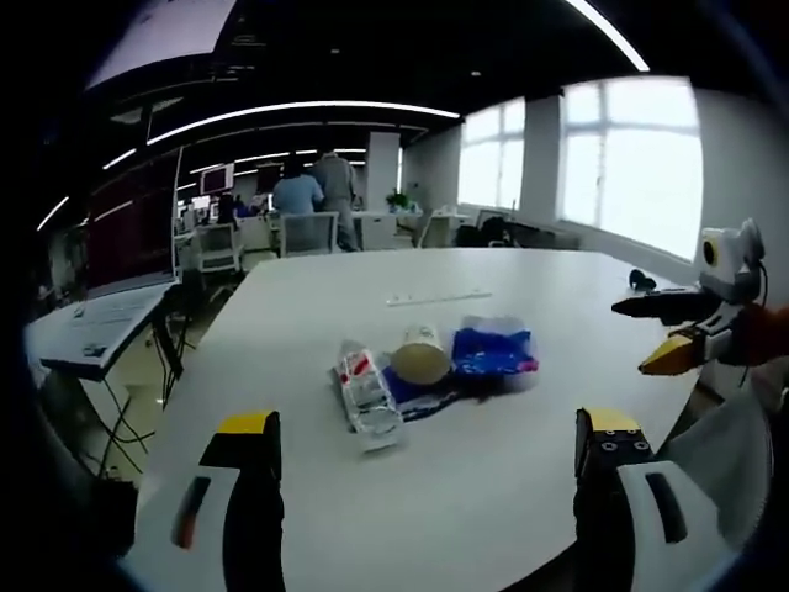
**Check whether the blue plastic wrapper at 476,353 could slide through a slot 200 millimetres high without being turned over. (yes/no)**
yes

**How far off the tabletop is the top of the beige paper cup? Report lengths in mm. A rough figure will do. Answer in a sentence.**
The top of the beige paper cup is 77 millimetres above the tabletop.

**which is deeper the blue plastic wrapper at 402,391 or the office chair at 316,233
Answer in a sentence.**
Between the blue plastic wrapper at 402,391 and the office chair at 316,233, the greater distance from the camera belongs to the office chair.

